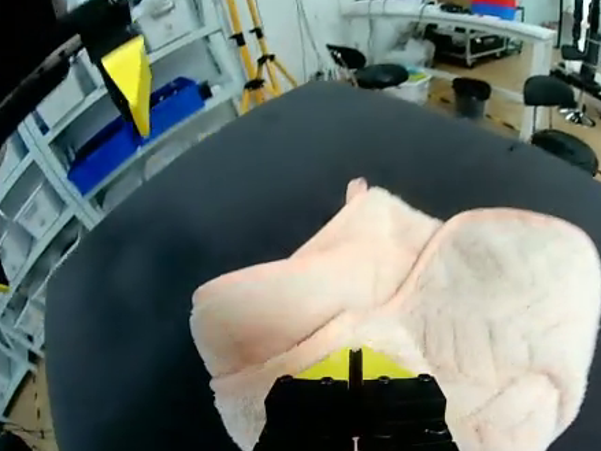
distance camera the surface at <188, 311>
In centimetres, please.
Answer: 24.2cm.
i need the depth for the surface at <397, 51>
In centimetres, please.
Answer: 224.0cm.
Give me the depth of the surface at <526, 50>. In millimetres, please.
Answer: 2523mm.
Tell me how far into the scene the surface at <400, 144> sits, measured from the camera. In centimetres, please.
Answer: 31.5cm.
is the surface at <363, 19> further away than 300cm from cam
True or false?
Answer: False.
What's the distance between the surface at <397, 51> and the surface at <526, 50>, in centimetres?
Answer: 231.5cm.
